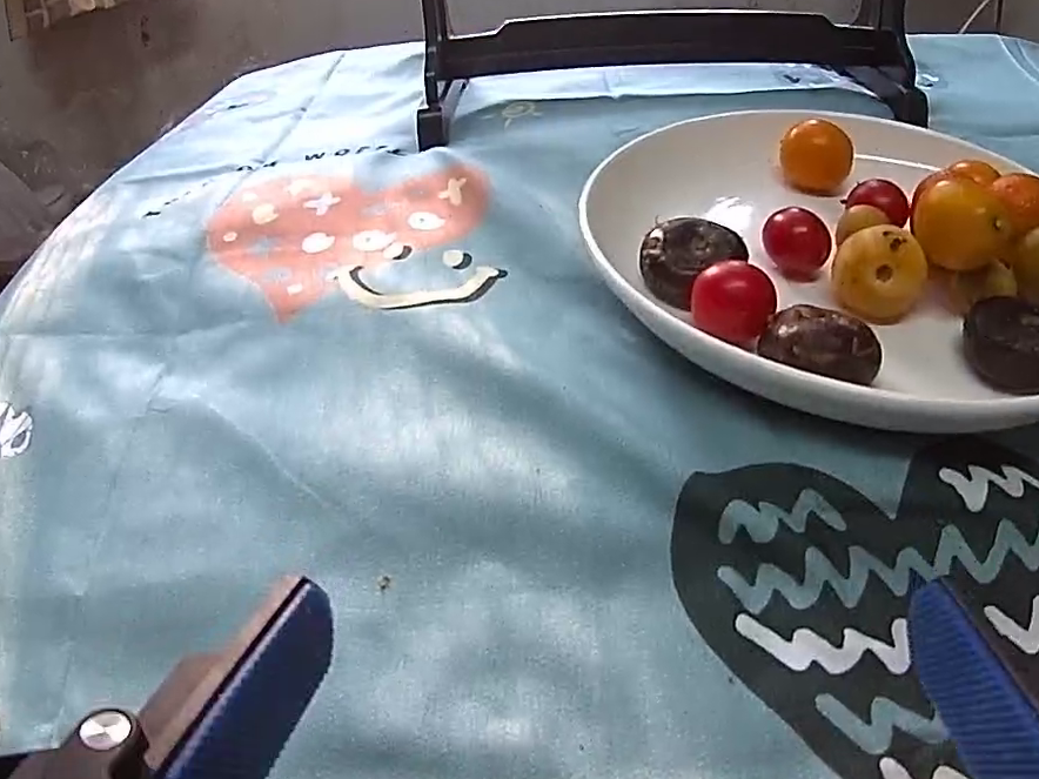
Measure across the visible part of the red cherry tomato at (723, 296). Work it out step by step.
Physical span ≈ 3.0 cm
Edges: (692, 286), (773, 313)
Span in pixels = sqrt((773 - 692)^2 + (313 - 286)^2) = 85 px
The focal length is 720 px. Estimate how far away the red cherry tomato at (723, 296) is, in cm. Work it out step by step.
Depth = focal length * physical span / span in pixels = 720 * 3.0 / 85 = 25.4 cm
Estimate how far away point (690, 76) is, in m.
0.543
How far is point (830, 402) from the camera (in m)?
0.213
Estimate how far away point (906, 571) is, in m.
0.199
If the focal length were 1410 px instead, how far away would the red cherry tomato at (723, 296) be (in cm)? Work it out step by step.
Depth = focal length * physical span / span in pixels = 1410 * 3.0 / 85 = 49.8 cm
